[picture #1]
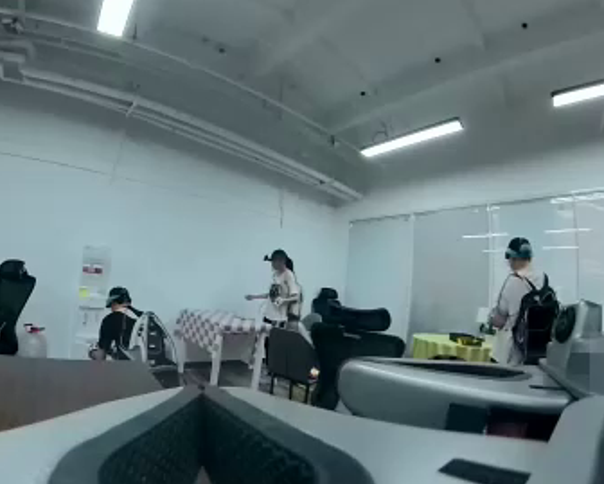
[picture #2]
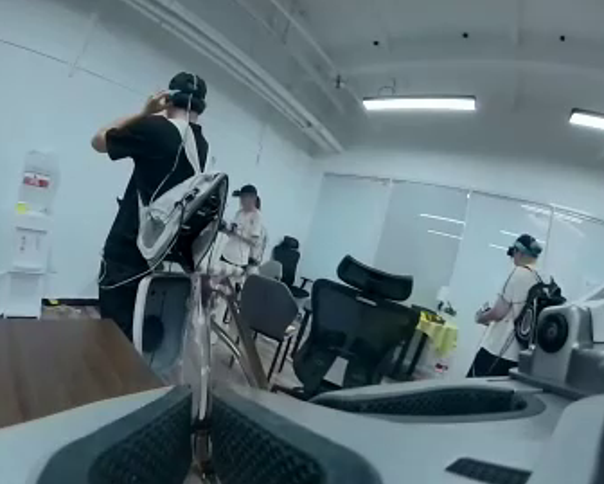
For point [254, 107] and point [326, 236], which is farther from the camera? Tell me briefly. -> Point [326, 236] is further away.
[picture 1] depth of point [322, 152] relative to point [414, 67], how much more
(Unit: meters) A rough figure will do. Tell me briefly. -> 1.4 m, approximately.
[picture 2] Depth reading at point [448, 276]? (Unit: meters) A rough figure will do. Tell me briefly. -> Its depth is about 3.6 m.
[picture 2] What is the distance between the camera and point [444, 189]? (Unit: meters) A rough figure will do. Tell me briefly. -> Roughly 3.8 m from the viewpoint.
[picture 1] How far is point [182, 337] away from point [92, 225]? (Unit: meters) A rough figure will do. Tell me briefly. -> Estimated: 1.6 m.
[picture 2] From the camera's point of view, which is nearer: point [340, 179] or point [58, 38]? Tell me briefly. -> Point [58, 38] is in front.
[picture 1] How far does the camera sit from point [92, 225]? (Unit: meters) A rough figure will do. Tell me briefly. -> It's 2.1 m away.
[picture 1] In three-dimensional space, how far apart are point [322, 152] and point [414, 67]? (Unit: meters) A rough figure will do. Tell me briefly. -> Approximately 1.9 m.
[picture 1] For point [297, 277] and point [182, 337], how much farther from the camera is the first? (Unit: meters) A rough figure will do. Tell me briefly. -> About 1.5 m.
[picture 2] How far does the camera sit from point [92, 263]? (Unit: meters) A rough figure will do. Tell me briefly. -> Close to 1.8 m.
